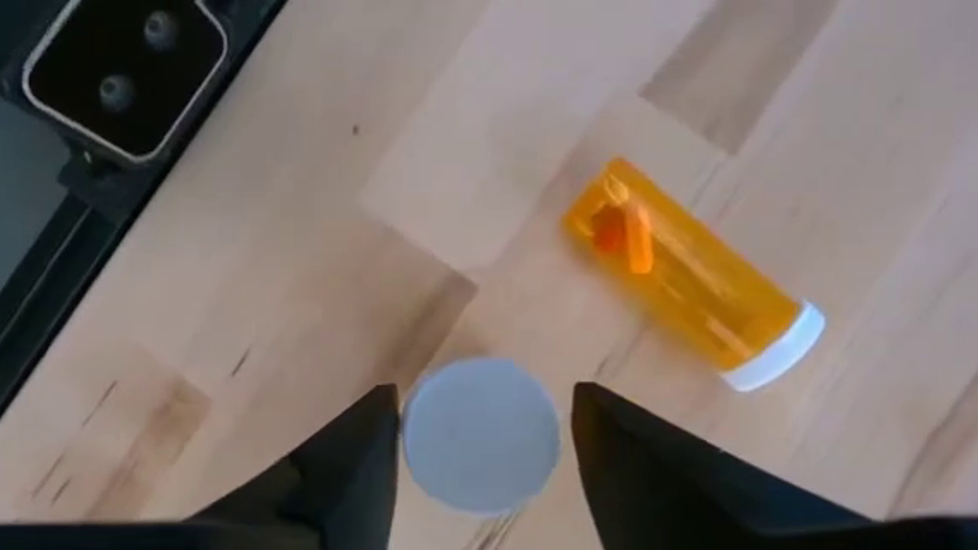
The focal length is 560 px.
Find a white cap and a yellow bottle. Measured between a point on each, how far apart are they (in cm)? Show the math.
White cap: at (788, 349), depth ≈ 12.6 cm
Yellow bottle: at (753, 329), depth ≈ 12.8 cm
Gap across the image ≈ 0.8 cm
Depth gap = 12.8 − 12.6 = 0.2 cm
Total distance = √(gap across the image² + depth gap²) = √(0.8² + 0.2²) = 0.8 cm
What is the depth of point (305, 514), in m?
0.059
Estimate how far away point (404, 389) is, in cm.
15.2
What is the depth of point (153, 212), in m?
0.159
